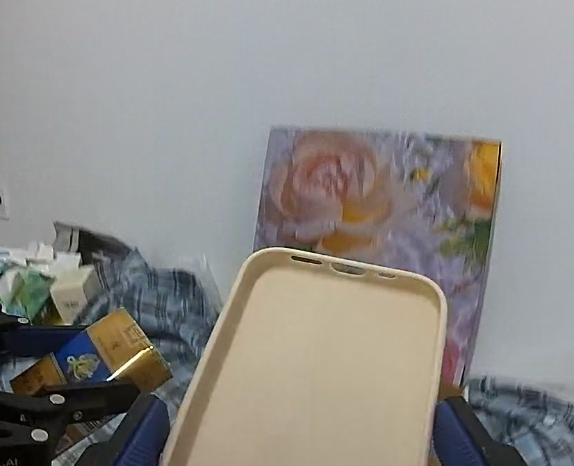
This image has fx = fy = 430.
measured depth of pixel column 272, row 271 (inches)	6
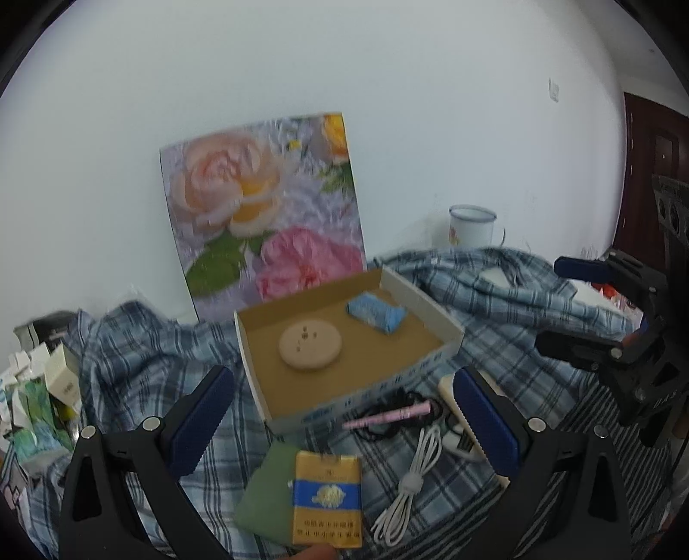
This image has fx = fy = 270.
measured depth of pixel column 158, row 240 (inches)	14
